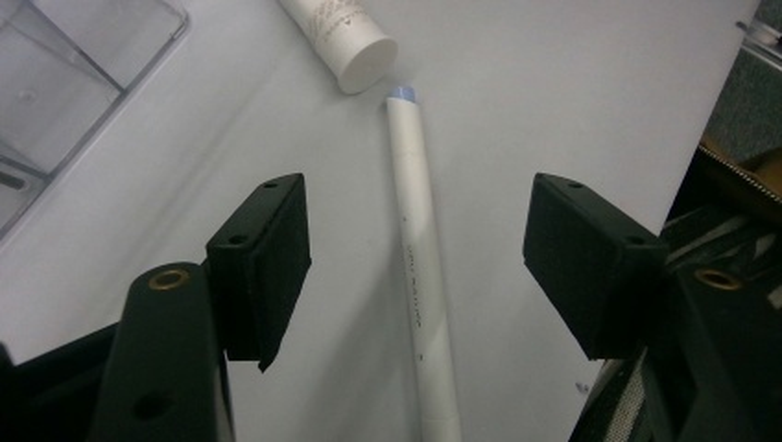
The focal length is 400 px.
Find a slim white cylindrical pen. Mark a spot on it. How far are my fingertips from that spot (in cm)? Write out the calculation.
Where the fingertips would meet: pixel (427, 243), depth ≈ 11.2 cm
Slim white cylindrical pen: pixel (421, 277), depth ≈ 13.7 cm
Ahead = object depth - fingertip depth = 13.7 - 11.2 = 2.5 cm
Right of the fingertips ≈ 0.0 cm
Down from the fingertips ≈ 1.3 cm
Straight-line distance = √(ahead² + right² + down²) = √(2.5² + 0.0² + 1.3²) = 2.8 cm
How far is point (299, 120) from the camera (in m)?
0.158
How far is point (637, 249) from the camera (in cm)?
7.2
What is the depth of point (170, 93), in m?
0.156
